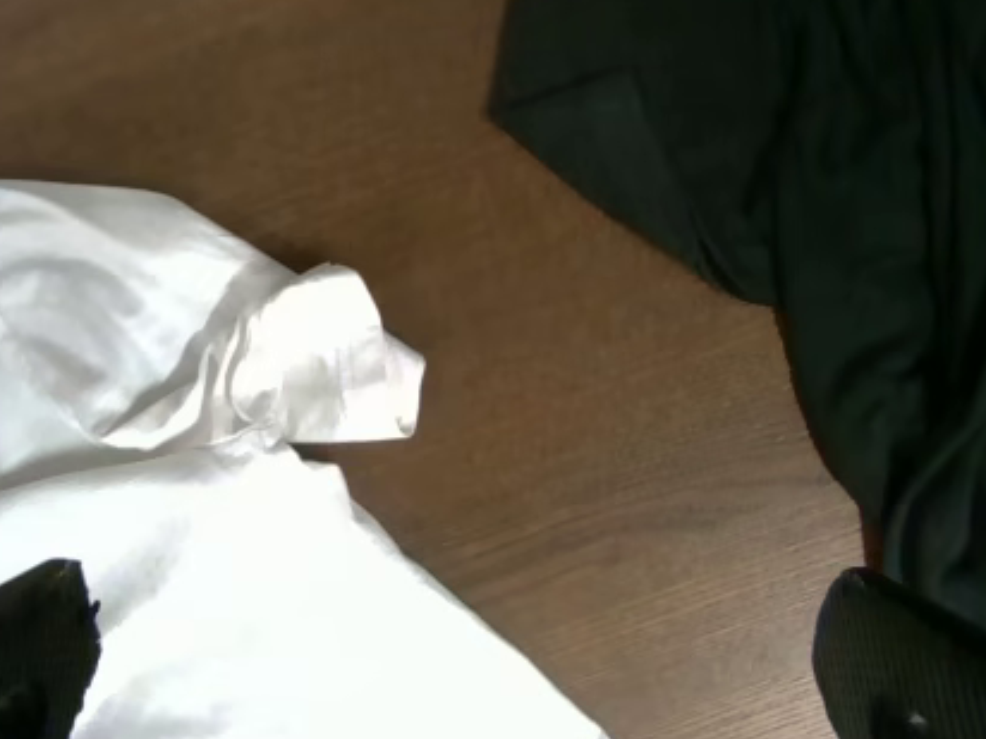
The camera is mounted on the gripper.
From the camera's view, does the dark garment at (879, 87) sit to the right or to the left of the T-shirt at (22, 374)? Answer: right
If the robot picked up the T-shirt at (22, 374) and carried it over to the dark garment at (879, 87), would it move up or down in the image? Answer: up
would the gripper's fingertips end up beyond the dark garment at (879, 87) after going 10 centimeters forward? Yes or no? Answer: no
